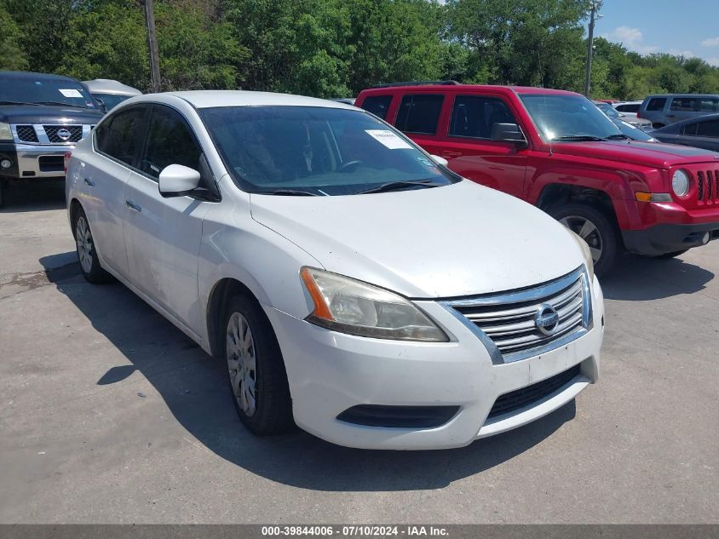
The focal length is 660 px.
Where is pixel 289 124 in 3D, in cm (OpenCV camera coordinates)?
(-44, -91, 414)

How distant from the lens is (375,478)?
3031 mm

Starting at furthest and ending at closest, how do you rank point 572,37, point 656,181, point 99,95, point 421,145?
point 572,37, point 99,95, point 421,145, point 656,181

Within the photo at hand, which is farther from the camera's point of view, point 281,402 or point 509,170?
point 509,170

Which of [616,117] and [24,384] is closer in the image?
[24,384]

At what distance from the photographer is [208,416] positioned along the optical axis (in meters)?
3.58

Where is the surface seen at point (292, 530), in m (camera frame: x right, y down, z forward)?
(-0.27, 1.05, 2.66)

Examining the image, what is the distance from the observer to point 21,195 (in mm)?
11059

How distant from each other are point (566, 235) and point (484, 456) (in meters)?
1.29

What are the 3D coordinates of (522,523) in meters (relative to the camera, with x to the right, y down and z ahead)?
(0.67, 1.04, 2.72)

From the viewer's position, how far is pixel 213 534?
2636mm

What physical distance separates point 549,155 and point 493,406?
13.3 feet

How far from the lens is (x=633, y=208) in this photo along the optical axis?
580cm

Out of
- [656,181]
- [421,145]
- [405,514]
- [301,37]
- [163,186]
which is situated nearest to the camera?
[405,514]

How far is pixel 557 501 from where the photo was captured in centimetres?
286

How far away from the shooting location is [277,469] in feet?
10.1

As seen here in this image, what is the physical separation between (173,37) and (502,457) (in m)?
26.7

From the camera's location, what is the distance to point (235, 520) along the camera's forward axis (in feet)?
8.91

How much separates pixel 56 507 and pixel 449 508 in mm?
1664

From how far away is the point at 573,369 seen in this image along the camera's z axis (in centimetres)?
325

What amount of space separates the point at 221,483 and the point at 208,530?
0.33 m

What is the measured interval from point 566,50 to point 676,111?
67.0 ft
